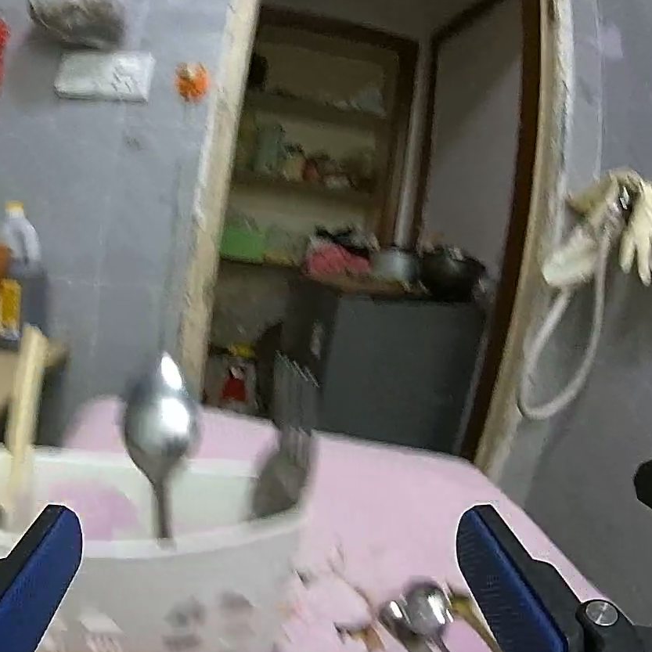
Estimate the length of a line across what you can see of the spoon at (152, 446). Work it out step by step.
Actual size ≈ 3.4 cm
Endpoints: (125, 448), (196, 444)
Apparent size = √((196 − 125)² + (448 − 444)²) = 71 px
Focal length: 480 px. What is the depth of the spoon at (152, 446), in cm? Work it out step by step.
Depth = focal length × actual size / apparent size = 480 × 3.4 / 71 = 23.0 cm
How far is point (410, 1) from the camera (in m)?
1.660
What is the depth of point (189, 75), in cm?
71.4
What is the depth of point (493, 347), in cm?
106.8
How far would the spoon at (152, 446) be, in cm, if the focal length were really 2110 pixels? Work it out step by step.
Depth = focal length × actual size / apparent size = 2110 × 3.4 / 71 = 101.0 cm
